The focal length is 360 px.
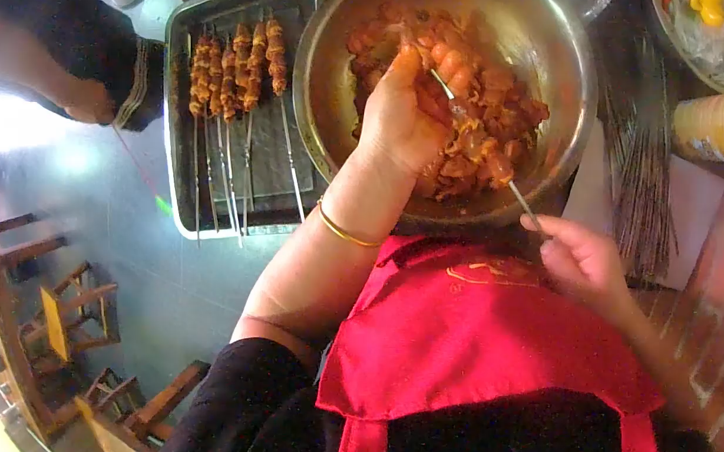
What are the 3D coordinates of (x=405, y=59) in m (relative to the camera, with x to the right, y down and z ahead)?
(0.037, -0.151, 0.303)

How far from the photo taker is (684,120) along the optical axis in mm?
345

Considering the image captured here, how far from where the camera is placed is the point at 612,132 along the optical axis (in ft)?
1.364

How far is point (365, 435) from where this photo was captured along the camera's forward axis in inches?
6.64

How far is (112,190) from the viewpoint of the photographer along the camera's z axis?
59.84 inches

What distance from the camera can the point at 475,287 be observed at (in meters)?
0.253

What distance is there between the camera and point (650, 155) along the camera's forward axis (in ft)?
1.333

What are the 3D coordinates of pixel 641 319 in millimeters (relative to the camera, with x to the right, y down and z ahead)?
(254, 95, 254)

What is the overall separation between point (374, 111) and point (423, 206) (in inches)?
7.09

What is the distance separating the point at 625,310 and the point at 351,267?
0.254 m

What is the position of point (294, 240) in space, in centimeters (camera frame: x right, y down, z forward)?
(-6.2, 1.4, 33.1)

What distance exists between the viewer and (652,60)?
1.223 feet

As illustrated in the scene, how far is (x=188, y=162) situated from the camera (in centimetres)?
53.8

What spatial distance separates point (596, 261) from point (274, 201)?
0.457 m

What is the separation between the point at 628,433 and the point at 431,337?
14.7 cm

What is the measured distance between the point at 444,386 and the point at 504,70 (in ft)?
1.375

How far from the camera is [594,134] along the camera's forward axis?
42.2 centimetres
